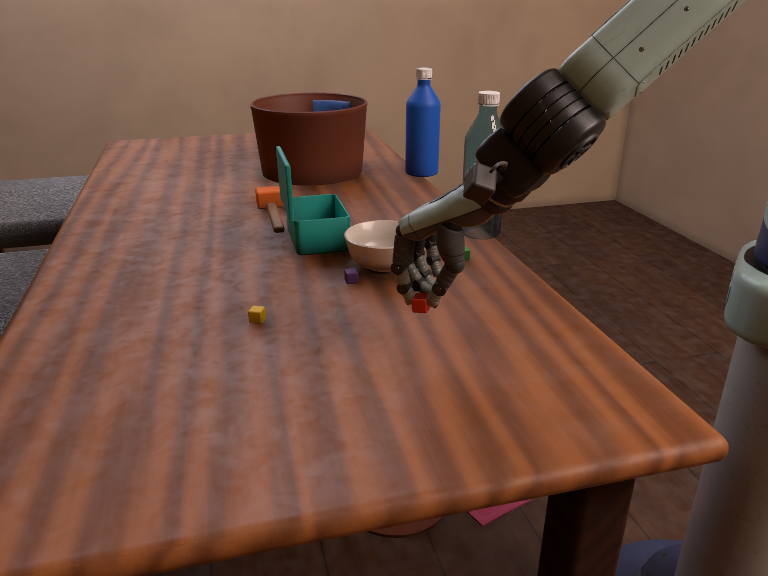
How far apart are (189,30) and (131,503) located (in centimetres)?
268.1

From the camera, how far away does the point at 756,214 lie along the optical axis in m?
2.75

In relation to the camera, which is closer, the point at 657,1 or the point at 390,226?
the point at 657,1

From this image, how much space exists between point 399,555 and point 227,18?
2.36 meters

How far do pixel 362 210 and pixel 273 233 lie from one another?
0.20 meters

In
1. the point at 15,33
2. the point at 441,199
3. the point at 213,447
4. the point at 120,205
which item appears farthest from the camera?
the point at 15,33

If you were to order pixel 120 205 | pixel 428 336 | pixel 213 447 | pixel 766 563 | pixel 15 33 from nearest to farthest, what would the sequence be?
pixel 213 447 → pixel 428 336 → pixel 766 563 → pixel 120 205 → pixel 15 33

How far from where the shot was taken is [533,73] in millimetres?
3292

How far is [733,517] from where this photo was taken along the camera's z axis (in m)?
1.00

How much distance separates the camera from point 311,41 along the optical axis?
116.60 inches

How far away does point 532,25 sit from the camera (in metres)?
3.19

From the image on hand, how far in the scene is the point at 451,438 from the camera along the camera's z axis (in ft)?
2.08

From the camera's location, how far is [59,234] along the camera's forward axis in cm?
114.5

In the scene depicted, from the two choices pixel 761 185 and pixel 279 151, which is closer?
pixel 279 151

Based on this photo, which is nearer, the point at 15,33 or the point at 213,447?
the point at 213,447

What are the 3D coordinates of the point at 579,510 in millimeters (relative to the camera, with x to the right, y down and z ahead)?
(210, 239, 701)

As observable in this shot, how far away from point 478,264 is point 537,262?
6.446ft

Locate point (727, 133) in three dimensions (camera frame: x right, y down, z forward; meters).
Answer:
(1.507, -0.678, 2.860)

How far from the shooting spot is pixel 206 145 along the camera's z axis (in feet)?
5.75

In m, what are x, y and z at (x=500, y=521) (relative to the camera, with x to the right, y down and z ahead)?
(0.272, 0.545, 1.520)

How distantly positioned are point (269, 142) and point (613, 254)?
206.7 centimetres

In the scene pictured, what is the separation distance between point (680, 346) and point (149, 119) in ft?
7.82

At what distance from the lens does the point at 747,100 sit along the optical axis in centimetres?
273.4
